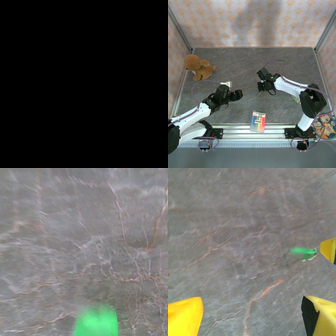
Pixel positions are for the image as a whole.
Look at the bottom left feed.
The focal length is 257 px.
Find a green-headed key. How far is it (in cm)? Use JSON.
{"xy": [94, 335], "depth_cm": 13.8}
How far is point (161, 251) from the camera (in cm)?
14.1
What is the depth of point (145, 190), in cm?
14.0
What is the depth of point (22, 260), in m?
0.153
